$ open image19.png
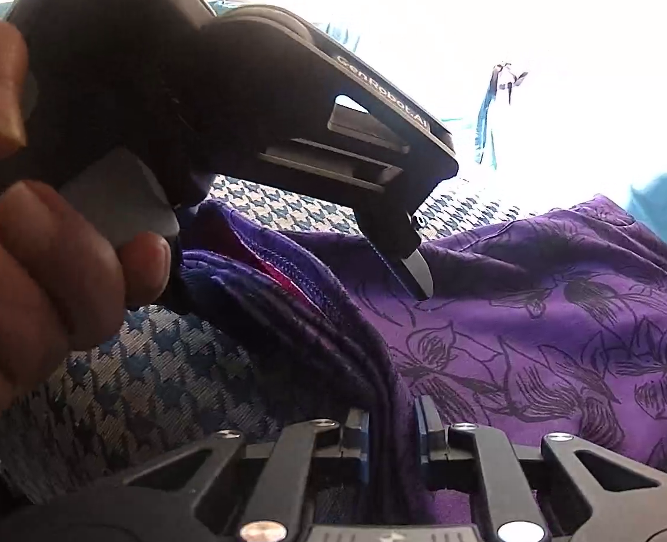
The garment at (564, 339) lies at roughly 25.7 centimetres from the camera.
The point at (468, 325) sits 26.0 centimetres from the camera.
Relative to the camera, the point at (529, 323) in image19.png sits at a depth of 26.4 centimetres.
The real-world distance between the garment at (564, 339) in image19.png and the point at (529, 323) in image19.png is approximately 2.7 centimetres.
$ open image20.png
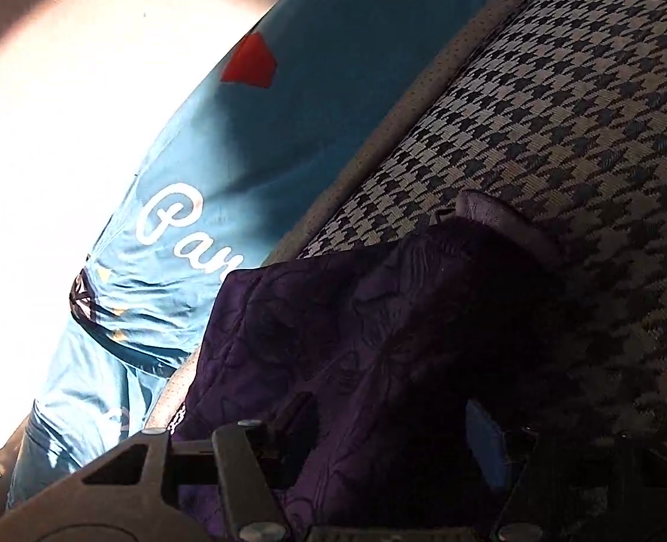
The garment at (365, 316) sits 22.4 centimetres from the camera.
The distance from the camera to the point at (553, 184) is 21.7 centimetres.
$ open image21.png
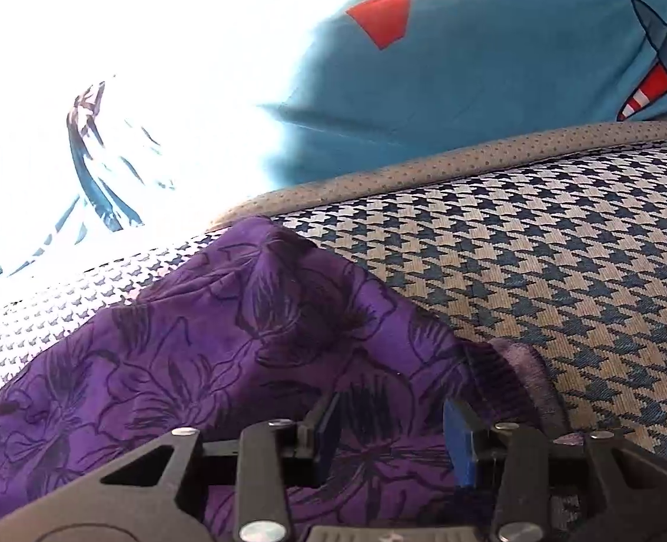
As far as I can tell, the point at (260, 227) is 29.7 centimetres from the camera.
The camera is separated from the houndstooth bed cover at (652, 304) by 20.8 centimetres.
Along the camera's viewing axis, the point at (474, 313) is 24.9 centimetres out.
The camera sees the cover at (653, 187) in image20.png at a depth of 16.4 centimetres.
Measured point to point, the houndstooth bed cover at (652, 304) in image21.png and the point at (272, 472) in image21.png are 23.9 centimetres apart.
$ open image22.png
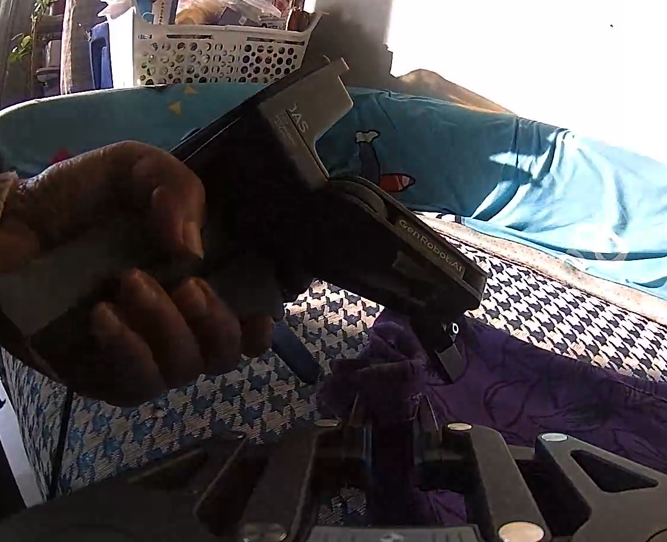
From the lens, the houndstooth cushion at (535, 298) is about 42.2 centimetres away.
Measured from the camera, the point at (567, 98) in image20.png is 23.5 centimetres away.
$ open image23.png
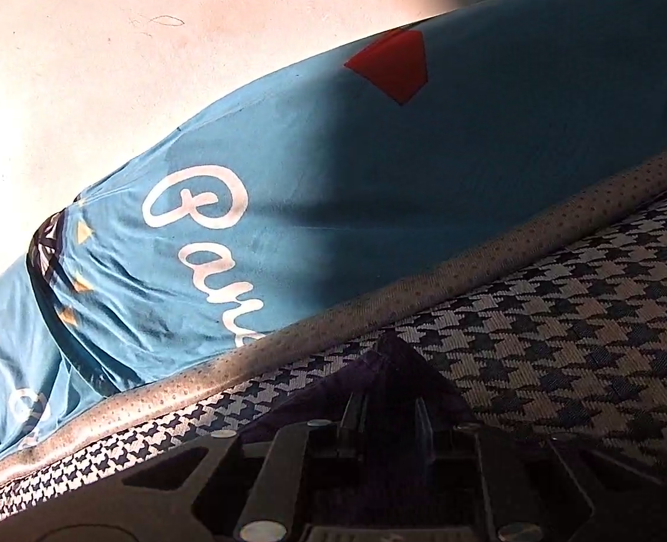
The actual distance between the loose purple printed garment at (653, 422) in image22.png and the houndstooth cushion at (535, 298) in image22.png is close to 20.5 centimetres.
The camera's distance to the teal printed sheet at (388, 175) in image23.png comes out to 29.6 centimetres.
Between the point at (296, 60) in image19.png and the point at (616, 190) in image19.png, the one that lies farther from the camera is the point at (616, 190) in image19.png.
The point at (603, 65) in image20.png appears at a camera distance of 22.2 centimetres.
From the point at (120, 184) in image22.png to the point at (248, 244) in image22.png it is 6.7 centimetres.
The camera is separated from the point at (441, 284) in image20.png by 19.1 centimetres.
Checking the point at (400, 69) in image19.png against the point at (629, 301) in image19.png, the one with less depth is the point at (629, 301) in image19.png.
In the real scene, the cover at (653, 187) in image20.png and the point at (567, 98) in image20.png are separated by 10.0 centimetres, point to point.
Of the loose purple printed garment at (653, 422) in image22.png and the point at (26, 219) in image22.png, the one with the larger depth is the loose purple printed garment at (653, 422) in image22.png.
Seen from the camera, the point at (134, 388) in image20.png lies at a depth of 50.4 centimetres.
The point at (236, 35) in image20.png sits 44.7 centimetres from the camera.
